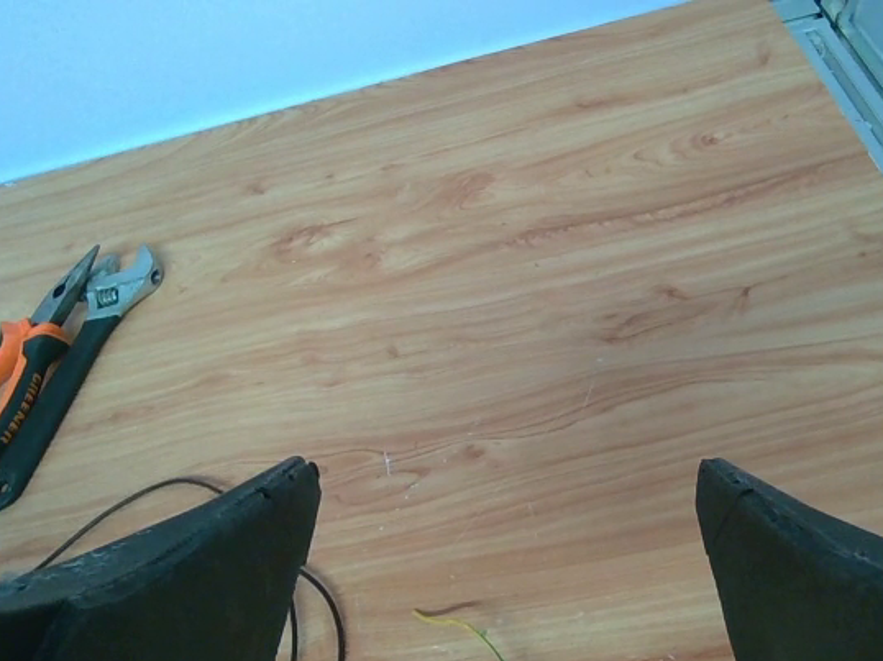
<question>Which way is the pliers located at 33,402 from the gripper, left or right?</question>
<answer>left</answer>
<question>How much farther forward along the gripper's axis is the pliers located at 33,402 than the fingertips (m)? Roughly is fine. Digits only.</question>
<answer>0.16</answer>
